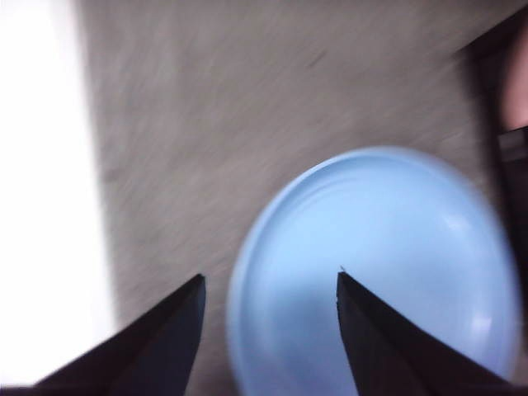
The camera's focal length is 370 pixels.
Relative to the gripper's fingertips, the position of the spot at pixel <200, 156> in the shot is higher.
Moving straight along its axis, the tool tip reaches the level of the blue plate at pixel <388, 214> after 12.5 centimeters.
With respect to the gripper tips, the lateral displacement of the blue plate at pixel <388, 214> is 7.8 centimeters right.
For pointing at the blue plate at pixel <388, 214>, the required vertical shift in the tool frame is down.
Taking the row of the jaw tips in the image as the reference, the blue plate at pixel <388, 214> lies above it.
